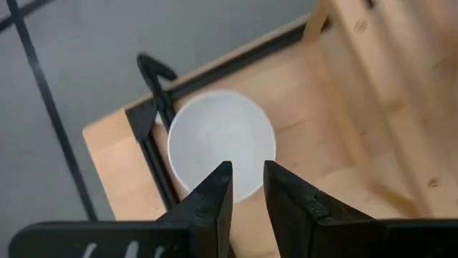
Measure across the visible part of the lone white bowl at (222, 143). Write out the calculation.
Real size ≈ 15.4 cm
Endpoints: (169, 131), (275, 156)
Apparent size = sqrt((275 - 169)^2 + (156 - 131)^2) = 109 px
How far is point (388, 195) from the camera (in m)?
0.333
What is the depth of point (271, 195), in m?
0.095
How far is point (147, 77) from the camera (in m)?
0.359
